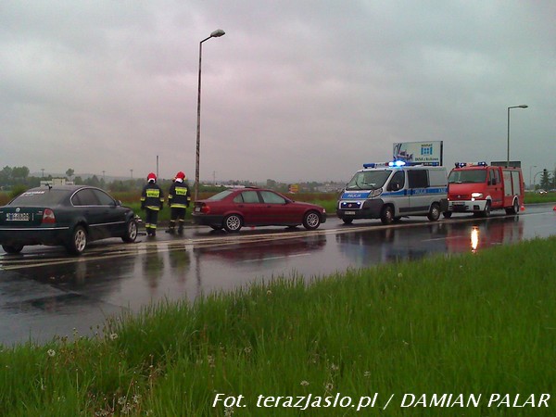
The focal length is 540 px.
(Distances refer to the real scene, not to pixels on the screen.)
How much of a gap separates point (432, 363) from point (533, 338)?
92 cm

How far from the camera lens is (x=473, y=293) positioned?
602 cm

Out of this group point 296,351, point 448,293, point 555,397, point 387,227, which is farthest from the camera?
point 387,227

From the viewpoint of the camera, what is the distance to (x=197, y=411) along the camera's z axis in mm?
3168

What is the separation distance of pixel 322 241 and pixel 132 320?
35.4 ft

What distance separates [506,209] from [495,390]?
2718 centimetres

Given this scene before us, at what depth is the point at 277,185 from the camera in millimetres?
29797

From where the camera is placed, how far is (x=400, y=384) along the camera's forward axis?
3.38 metres

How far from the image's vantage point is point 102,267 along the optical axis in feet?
34.1

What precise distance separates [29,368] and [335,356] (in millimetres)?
2263

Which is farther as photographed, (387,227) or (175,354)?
(387,227)

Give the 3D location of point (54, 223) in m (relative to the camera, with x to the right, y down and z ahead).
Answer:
(-4.65, 0.32, 11.30)

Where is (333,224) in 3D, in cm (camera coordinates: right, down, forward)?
(224, 66, 2203)

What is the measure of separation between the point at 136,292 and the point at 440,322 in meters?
4.90

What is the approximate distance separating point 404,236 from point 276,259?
6353mm

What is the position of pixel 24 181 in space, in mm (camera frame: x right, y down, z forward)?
(-11944, -1288, 25609)

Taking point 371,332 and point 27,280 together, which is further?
point 27,280

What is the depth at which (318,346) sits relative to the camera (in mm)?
4312

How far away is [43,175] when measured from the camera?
2848 centimetres

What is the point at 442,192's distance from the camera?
921 inches

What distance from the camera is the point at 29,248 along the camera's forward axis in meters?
13.5

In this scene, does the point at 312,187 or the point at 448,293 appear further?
the point at 312,187

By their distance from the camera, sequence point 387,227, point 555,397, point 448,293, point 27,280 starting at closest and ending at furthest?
point 555,397
point 448,293
point 27,280
point 387,227
